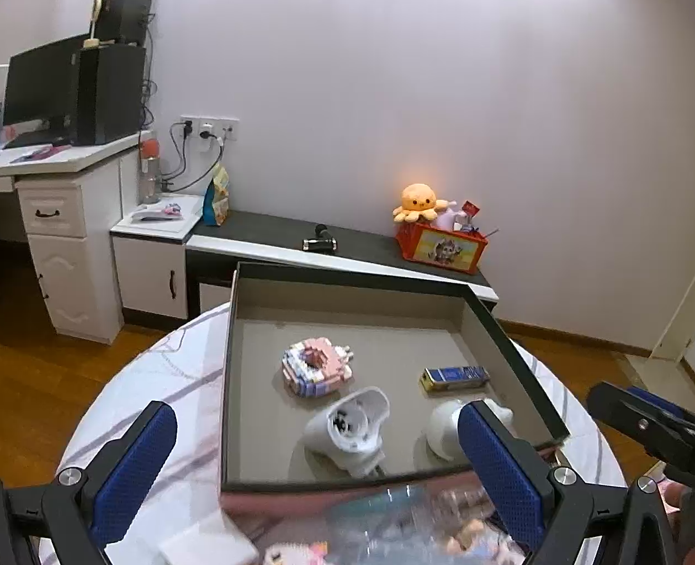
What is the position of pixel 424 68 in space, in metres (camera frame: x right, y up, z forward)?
(0.318, 0.836, 1.123)

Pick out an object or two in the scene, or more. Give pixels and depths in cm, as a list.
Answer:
- white desk (46, 185): 69.9 cm
- orange plush octopus (416, 202): 124.2 cm
- dark-rimmed box (366, 328): 37.7 cm
- low dark cabinet (350, 251): 125.6 cm
- white fan-like gadget (350, 428): 22.6 cm
- white box (206, 554): 13.4 cm

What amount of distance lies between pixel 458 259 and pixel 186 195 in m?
1.150

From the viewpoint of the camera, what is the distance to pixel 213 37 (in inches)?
38.85

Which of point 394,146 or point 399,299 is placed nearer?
point 399,299

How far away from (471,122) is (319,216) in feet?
2.526

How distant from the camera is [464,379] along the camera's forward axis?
320 millimetres

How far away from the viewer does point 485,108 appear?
1.209 metres

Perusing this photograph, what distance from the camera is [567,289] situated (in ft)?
5.600

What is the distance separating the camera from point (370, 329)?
378 mm

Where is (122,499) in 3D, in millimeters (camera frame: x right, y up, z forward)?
(-54, -53, 57)

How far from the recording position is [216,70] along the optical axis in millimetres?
1062

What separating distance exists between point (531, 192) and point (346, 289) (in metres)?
1.427

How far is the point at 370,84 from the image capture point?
45.36 inches

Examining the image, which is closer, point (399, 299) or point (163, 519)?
point (163, 519)

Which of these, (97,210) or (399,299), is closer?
(399,299)

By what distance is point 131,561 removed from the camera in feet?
0.396

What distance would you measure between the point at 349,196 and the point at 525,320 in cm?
125.0
